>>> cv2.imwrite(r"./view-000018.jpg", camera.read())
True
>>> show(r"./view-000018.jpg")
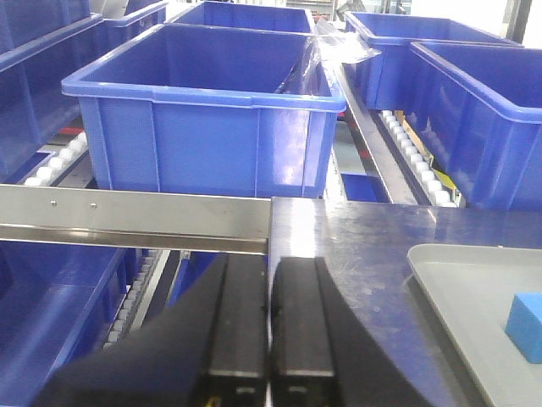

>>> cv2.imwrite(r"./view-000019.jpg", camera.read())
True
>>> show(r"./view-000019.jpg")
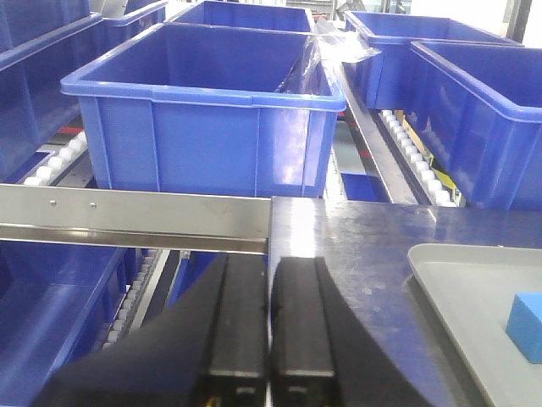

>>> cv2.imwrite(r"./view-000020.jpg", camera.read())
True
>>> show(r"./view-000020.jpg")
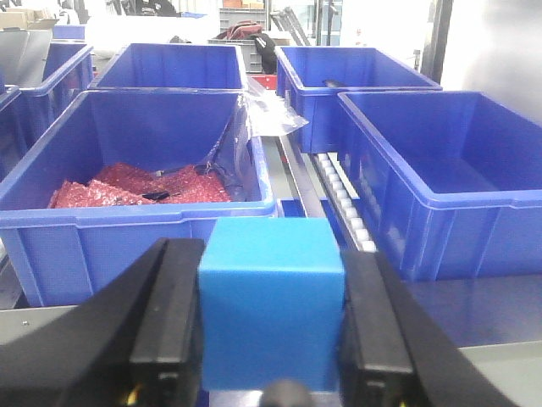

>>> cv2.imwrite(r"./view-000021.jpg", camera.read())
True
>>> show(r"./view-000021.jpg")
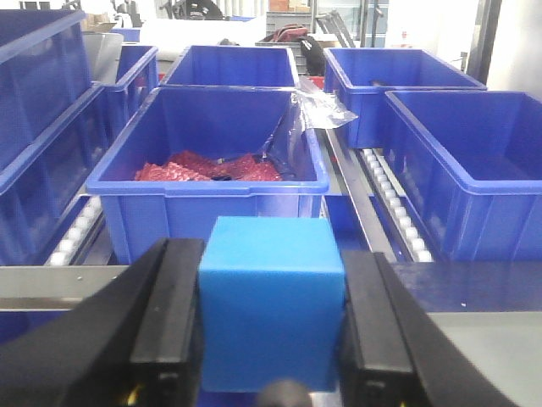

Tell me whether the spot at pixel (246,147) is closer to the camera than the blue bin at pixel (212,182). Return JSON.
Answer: {"result": false}
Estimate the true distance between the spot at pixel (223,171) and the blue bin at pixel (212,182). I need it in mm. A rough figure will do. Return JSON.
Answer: {"result_mm": 232}
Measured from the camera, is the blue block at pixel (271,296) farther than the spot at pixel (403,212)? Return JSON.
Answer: {"result": false}
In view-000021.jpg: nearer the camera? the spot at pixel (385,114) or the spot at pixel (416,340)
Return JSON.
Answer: {"result": "spot at pixel (416,340)"}
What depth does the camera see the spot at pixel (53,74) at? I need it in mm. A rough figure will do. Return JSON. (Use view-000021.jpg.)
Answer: {"result_mm": 766}
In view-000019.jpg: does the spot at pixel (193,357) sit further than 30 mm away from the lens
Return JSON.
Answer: {"result": true}
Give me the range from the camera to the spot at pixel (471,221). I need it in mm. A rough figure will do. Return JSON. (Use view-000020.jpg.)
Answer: {"result_mm": 563}
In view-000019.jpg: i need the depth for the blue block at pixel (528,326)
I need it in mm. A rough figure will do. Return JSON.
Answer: {"result_mm": 293}
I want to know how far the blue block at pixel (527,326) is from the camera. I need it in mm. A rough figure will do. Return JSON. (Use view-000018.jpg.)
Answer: {"result_mm": 295}
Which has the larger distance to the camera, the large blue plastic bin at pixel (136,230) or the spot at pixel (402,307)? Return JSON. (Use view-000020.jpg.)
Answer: {"result": "large blue plastic bin at pixel (136,230)"}
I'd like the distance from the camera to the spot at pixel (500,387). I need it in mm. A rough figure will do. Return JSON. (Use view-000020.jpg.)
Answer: {"result_mm": 421}
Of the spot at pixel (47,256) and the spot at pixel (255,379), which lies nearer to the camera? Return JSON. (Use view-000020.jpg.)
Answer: {"result": "spot at pixel (255,379)"}
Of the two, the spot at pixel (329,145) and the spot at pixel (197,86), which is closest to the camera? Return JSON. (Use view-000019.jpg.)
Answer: {"result": "spot at pixel (329,145)"}
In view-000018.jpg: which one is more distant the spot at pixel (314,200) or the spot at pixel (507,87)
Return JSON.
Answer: {"result": "spot at pixel (507,87)"}
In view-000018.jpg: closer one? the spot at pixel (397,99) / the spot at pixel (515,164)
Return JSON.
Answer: {"result": "spot at pixel (515,164)"}
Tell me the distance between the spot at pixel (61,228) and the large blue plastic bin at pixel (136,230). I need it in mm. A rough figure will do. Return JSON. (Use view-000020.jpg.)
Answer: {"result_mm": 85}
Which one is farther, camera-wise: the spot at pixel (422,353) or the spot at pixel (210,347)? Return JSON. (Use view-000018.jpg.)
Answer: {"result": "spot at pixel (422,353)"}
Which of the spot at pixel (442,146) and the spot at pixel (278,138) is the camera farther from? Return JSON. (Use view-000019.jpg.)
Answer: {"result": "spot at pixel (442,146)"}
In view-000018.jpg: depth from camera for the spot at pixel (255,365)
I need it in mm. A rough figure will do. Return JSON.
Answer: {"result_mm": 76}
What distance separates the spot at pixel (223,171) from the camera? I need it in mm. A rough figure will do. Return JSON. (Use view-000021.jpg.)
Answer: {"result_mm": 826}
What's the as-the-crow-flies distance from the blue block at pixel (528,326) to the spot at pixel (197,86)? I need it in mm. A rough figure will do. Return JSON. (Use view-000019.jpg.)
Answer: {"result_mm": 794}
